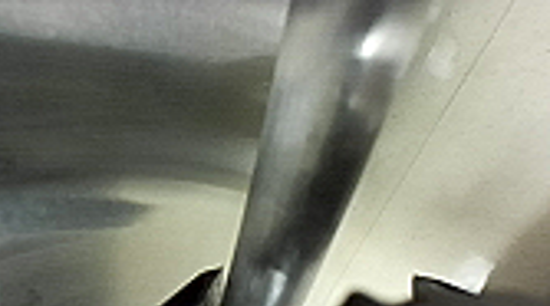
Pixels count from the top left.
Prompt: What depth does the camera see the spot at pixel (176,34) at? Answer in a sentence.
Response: The spot at pixel (176,34) sits about 12.8cm away.

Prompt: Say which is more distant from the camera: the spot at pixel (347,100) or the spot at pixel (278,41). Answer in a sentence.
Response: That's the spot at pixel (278,41).

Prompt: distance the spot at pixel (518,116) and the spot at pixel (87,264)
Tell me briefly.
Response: Just about 86.4cm.

